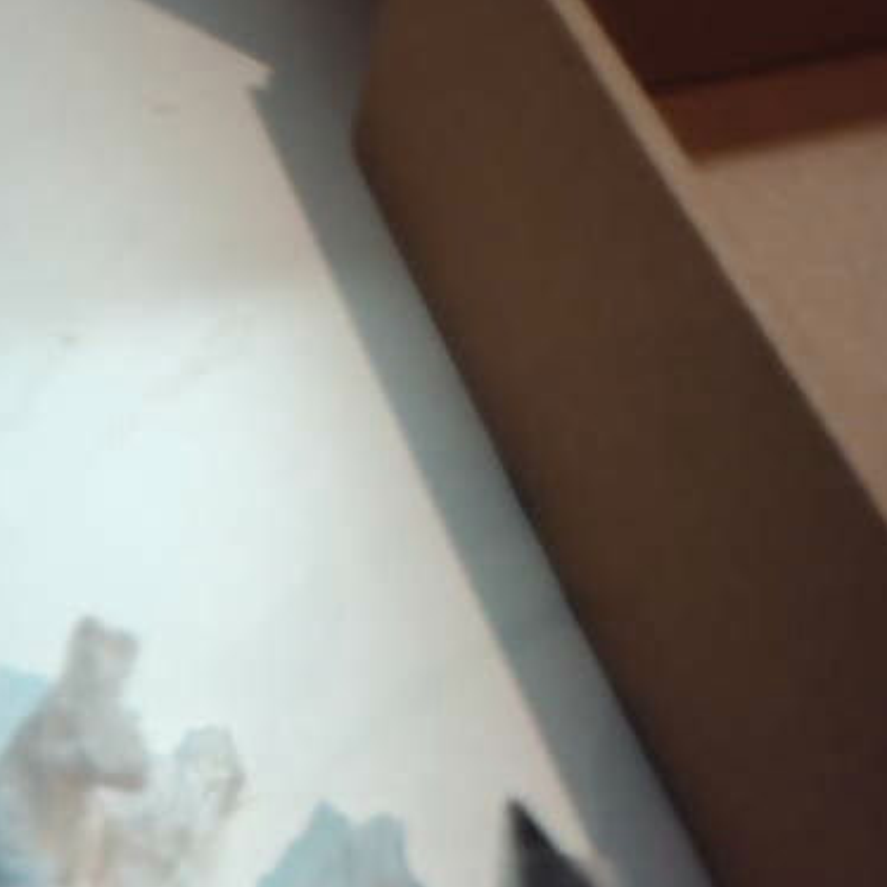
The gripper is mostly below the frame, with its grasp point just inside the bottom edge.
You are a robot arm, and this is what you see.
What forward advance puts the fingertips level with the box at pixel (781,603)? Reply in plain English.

That'd be 1.0 inches.

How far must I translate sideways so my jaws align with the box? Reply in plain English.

2.3 inches right, approximately.

